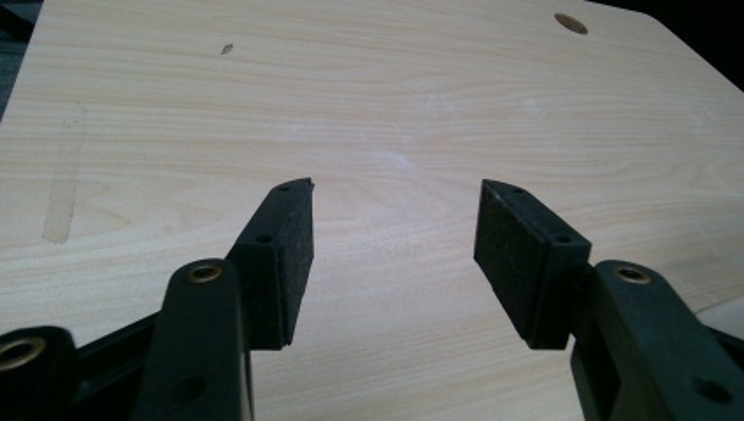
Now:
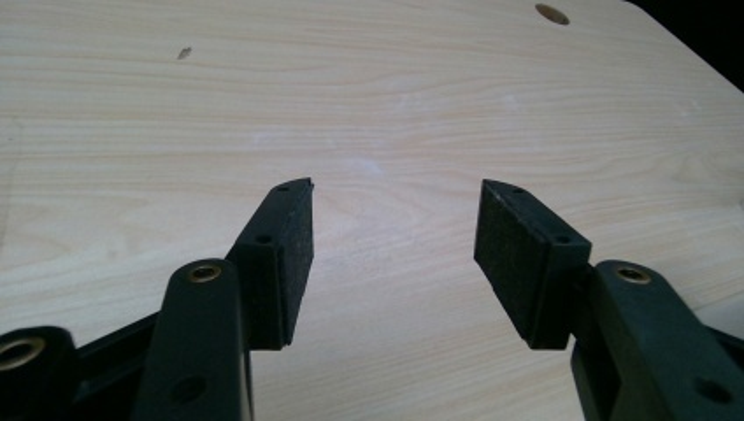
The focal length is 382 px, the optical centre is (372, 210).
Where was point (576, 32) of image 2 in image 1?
[594, 41]
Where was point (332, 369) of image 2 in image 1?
[368, 342]
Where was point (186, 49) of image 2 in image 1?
[229, 46]
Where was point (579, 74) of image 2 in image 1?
[597, 82]
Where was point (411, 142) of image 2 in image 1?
[438, 140]
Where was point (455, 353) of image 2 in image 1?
[481, 335]
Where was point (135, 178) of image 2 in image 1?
[186, 161]
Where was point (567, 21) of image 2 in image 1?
[585, 31]
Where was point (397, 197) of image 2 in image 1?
[425, 189]
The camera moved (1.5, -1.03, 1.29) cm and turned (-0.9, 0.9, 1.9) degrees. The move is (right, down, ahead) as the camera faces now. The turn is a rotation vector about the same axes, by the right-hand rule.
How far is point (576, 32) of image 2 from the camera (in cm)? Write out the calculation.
Same point in image 1: (594, 41)
Lens distortion: small
Corrected for the turn = (594, 41) rotated by (0.9, -0.9, -1.9) degrees = (582, 28)
Disparity in x = 582 − 576 = 6 px, too small to triangulate
Depth by eye ≈ 47.7 cm
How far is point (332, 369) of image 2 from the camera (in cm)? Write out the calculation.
Same point in image 1: (368, 342)
Lens distortion: small
Corrected for the turn = (368, 342) rotated by (0.9, -0.9, -1.9) degrees = (366, 336)
Disparity in x = 366 − 332 = 34 px
Pixels from centre = 366 − 372 = -6 px
Depth = (focal length × move right − pixels from centre × move ahead) / disparity = (382 × 1.5 − (-6) × 1.29) / 34 = (573 − (-7.74)) / 34 = 580.74 / 34 = 17.1 cm
